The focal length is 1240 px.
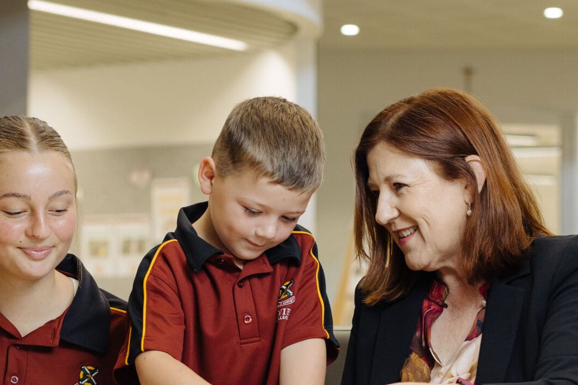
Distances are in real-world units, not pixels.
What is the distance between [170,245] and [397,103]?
1.51 feet

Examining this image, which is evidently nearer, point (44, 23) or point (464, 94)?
point (464, 94)

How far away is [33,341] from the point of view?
6.06 feet

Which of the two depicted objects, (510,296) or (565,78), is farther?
(565,78)

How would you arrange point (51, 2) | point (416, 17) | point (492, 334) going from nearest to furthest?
point (492, 334) → point (51, 2) → point (416, 17)

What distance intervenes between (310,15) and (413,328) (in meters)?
5.39

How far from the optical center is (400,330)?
76.3 inches

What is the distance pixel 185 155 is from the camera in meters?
7.68

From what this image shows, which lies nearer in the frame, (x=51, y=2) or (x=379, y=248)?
(x=379, y=248)

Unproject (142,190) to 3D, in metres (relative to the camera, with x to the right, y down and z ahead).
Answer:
(-0.92, -0.01, 7.78)

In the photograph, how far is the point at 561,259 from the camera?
181cm

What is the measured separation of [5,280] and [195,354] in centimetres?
31

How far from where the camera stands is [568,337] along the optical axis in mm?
1689

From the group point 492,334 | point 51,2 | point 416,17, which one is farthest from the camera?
point 416,17

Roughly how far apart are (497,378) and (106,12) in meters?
5.42

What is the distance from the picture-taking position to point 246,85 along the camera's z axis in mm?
7444

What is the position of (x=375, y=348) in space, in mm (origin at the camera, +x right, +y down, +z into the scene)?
(137, 247, 1954)

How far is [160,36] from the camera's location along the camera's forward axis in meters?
7.31

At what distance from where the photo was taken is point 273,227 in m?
1.80

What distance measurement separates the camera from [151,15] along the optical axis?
6949 mm

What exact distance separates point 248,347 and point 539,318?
43 cm

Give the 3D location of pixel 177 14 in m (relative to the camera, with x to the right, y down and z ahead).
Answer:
(-0.62, -0.99, 6.95)

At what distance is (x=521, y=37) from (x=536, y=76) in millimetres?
577
